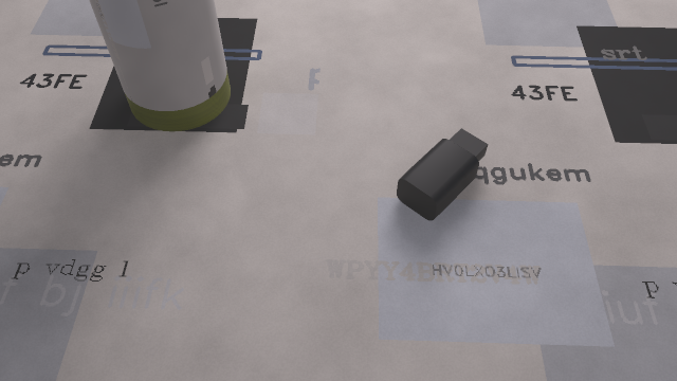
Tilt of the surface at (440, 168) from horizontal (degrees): 0
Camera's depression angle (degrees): 53
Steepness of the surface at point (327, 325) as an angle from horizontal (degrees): 0
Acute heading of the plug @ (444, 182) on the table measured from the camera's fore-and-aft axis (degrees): 42
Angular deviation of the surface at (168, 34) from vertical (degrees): 0
